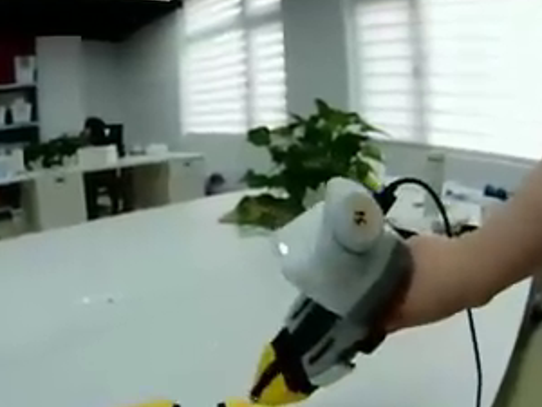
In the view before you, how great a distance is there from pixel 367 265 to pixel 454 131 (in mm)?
2534

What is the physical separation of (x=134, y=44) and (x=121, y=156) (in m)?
2.70

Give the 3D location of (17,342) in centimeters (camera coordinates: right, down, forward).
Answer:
(-37.4, 20.8, 45.2)

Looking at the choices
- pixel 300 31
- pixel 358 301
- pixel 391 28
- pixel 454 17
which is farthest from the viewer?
pixel 300 31

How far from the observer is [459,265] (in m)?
0.23

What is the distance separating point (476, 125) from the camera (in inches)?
88.79

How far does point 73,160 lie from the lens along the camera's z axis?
313.7cm

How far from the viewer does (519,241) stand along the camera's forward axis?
21.3cm

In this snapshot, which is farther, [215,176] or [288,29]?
[215,176]

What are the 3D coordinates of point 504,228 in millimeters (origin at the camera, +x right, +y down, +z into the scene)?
(159, 13, 222)

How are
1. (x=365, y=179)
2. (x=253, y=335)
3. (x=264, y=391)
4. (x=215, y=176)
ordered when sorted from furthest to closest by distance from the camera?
(x=215, y=176) > (x=365, y=179) > (x=253, y=335) > (x=264, y=391)

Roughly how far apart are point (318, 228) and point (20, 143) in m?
5.62

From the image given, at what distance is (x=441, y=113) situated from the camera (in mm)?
2425

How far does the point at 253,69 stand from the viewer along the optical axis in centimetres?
374.8

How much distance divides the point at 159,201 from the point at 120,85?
304.8cm

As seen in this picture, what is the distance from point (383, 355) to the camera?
48.4cm

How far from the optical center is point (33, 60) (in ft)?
14.90

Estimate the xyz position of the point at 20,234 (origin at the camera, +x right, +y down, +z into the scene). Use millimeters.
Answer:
(-2544, 285, 3304)

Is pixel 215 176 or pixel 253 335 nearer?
pixel 253 335

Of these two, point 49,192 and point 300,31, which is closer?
point 49,192

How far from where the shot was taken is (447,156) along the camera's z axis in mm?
2417

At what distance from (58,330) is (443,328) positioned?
2.009 ft

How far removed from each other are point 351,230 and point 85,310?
0.53 meters
